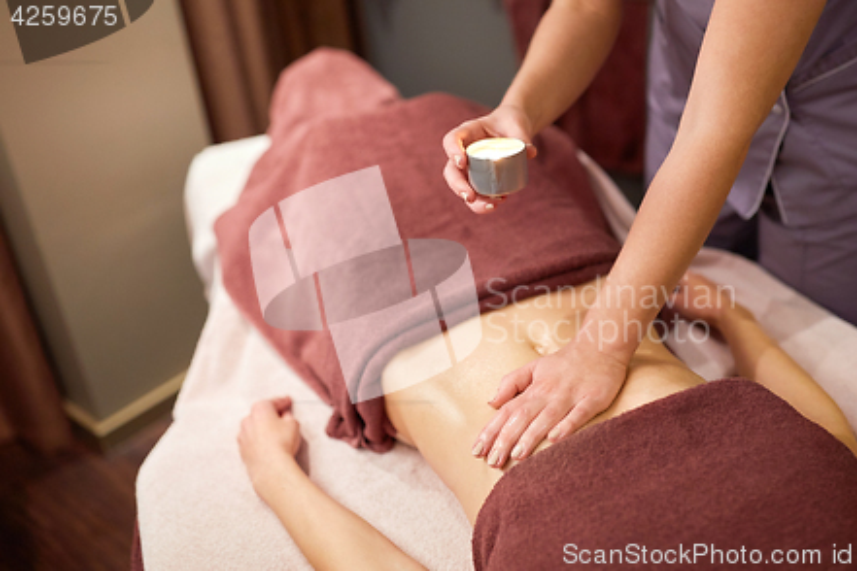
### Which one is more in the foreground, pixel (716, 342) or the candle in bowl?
the candle in bowl

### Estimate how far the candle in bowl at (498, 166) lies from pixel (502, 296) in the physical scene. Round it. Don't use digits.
twenty-nine centimetres

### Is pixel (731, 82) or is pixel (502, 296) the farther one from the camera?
pixel (502, 296)

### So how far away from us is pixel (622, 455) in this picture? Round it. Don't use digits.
ninety-four centimetres

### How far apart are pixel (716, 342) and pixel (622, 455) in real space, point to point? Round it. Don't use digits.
forty-seven centimetres

